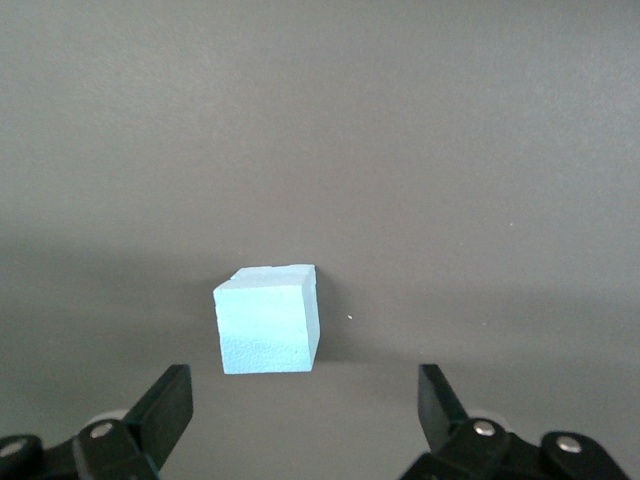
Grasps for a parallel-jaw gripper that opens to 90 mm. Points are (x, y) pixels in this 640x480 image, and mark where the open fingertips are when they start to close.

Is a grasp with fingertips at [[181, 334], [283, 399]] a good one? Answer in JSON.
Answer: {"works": false, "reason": "slips"}

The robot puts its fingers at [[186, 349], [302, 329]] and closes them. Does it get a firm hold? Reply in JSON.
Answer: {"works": false, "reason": "finger_hits_object"}

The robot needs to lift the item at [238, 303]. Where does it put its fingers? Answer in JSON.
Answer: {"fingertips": [[212, 306], [331, 325]]}

